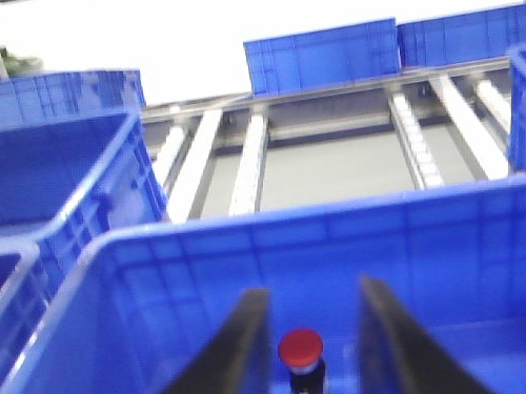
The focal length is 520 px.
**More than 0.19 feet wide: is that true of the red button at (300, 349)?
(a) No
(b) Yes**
a

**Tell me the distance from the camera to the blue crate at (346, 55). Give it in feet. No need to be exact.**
5 feet

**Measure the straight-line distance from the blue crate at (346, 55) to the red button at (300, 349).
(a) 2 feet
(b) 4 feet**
b

